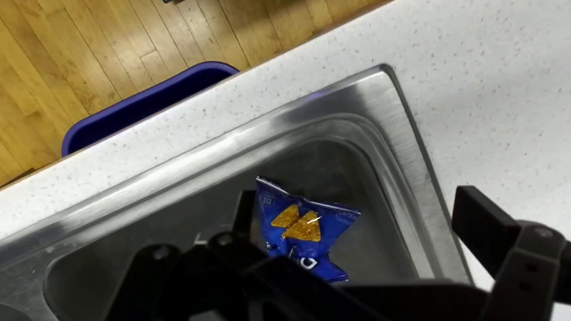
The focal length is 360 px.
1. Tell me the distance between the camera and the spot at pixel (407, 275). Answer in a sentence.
It's roughly 15.7 in from the lens.
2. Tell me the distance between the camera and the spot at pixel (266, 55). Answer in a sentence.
It's roughly 44.7 in from the lens.
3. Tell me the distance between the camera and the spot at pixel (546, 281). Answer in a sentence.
It's roughly 3.3 in from the lens.
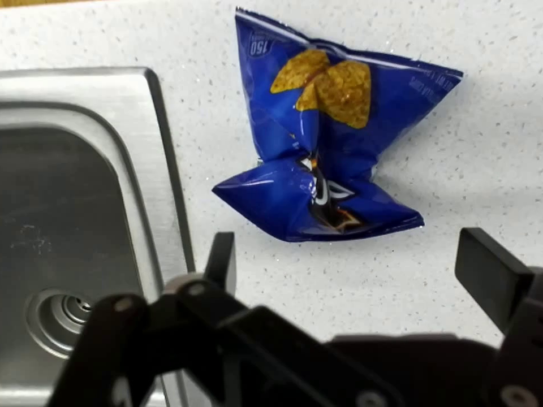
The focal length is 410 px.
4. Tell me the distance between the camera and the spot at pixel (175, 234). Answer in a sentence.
It's roughly 12.8 in from the lens.
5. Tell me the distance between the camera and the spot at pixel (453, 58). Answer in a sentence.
It's roughly 10.4 in from the lens.
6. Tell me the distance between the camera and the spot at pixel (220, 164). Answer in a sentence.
It's roughly 11.9 in from the lens.
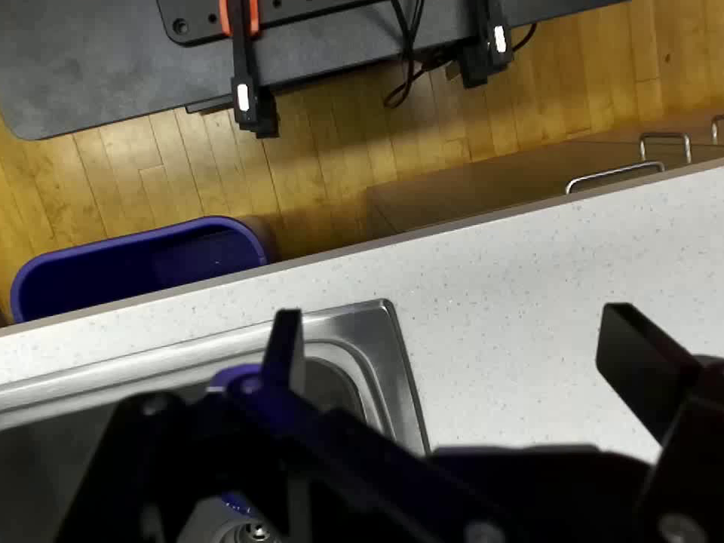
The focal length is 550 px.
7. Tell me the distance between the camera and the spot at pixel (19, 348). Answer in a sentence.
It's roughly 17.8 in from the lens.
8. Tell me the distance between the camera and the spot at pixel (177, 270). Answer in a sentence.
It's roughly 40.0 in from the lens.
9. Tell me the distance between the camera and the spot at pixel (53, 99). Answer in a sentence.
It's roughly 17.0 in from the lens.
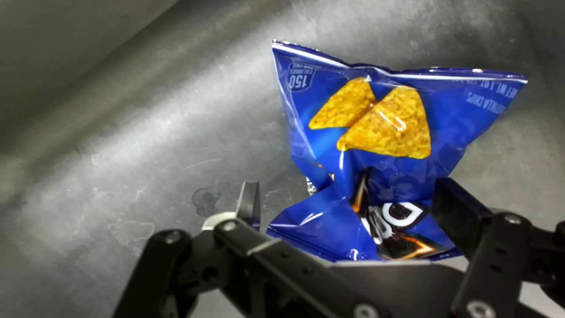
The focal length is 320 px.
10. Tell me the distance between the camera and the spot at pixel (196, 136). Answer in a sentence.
It's roughly 9.0 in from the lens.
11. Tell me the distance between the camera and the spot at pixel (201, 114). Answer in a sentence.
It's roughly 8.8 in from the lens.
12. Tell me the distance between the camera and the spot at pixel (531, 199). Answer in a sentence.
It's roughly 9.1 in from the lens.
